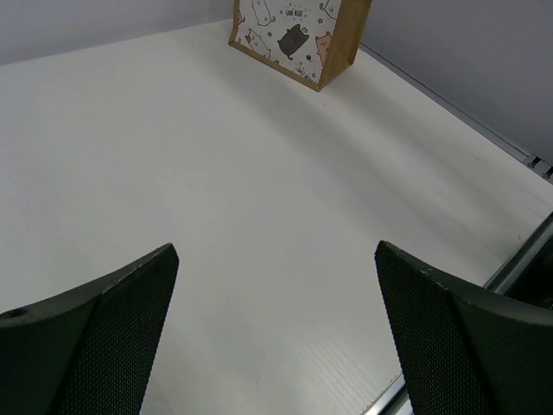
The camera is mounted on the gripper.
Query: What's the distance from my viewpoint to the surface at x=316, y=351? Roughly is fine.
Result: ~34 cm
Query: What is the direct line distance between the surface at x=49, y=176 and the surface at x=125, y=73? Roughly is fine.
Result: ~24 cm
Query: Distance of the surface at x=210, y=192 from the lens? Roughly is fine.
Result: ~44 cm
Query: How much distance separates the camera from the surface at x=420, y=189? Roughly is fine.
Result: ~50 cm
